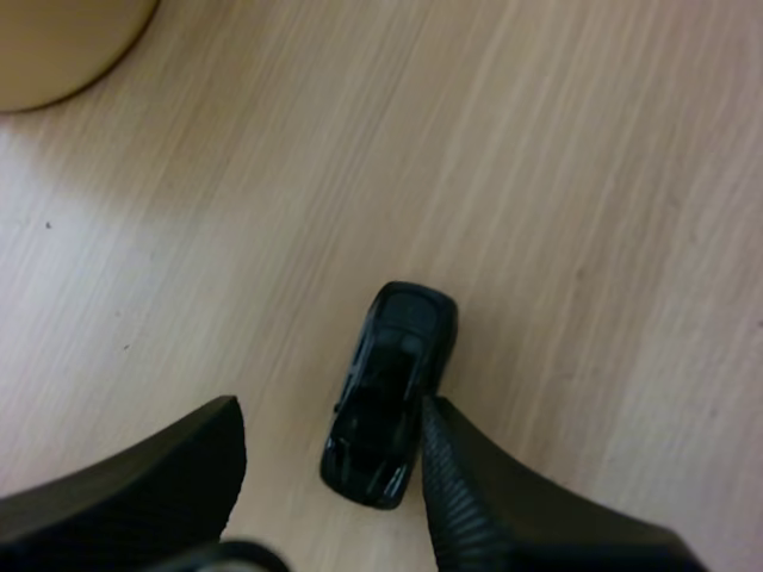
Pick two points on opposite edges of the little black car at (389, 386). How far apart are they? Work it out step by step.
Physical size: about 6.6 cm
Edges: (352, 501), (423, 287)
Size in pixels = sqrt((423 - 352)^2 + (501 - 287)^2) = 225 px
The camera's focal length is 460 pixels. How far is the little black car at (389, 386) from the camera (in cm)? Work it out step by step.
Distance = focal length * physical size / size in pixels = 460 * 6.6 / 225 = 13.5 cm
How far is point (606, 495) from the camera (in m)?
0.136
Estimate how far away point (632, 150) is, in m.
0.151
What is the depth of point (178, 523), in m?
0.092
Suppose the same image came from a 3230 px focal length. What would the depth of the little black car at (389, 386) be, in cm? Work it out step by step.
Distance = focal length * physical size / size in pixels = 3230 * 6.6 / 225 = 94.7 cm
